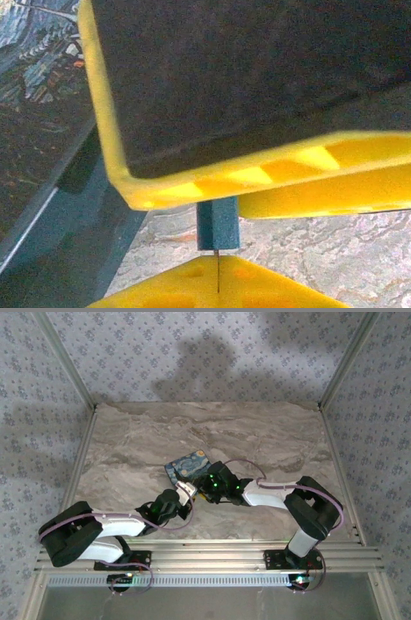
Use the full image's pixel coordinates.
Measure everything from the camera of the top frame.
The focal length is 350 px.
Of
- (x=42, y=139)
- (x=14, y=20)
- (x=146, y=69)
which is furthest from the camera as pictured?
(x=14, y=20)

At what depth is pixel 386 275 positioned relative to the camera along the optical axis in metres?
0.134

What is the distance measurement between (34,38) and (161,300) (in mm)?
76

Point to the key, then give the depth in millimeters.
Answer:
(217, 264), 84 millimeters

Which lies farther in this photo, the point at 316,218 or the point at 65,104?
the point at 316,218

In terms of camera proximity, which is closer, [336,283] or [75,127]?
[75,127]

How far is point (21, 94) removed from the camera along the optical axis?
0.085 meters

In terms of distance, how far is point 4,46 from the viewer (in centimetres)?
9.4

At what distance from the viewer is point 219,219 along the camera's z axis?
89 mm

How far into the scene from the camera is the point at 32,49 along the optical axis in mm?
93

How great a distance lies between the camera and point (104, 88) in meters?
0.047

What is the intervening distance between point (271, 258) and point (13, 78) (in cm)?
11.0

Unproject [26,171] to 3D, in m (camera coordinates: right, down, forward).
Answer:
(-0.039, 0.004, 0.075)

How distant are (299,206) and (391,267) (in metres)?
0.070

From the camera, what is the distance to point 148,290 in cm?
7.2

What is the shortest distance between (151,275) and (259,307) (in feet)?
0.241

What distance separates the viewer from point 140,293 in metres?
0.071

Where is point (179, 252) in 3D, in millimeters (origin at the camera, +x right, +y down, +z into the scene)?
(-10, 40, 140)
